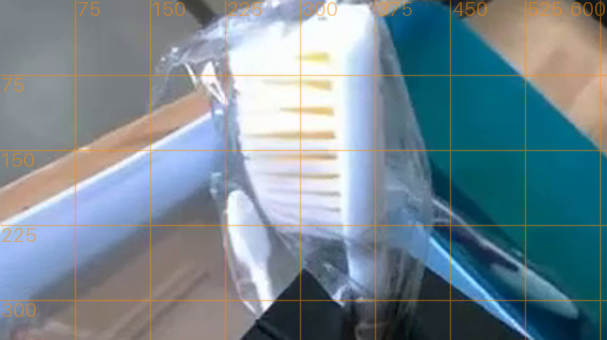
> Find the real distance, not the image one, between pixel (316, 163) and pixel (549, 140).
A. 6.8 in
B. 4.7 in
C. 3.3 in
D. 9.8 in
D. 9.8 in
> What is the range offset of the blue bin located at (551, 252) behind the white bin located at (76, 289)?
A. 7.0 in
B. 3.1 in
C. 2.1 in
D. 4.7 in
D. 4.7 in
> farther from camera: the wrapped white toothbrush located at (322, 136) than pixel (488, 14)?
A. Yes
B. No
B. No
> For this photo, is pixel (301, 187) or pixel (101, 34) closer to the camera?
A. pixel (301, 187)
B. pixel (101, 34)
A. pixel (301, 187)
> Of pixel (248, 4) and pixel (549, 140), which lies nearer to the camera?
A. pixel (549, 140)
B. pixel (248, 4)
A. pixel (549, 140)
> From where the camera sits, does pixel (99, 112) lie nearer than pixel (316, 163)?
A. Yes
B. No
B. No
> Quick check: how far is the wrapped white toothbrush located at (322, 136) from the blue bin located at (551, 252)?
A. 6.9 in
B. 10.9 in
B. 10.9 in
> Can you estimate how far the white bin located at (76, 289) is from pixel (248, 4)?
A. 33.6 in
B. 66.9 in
B. 66.9 in
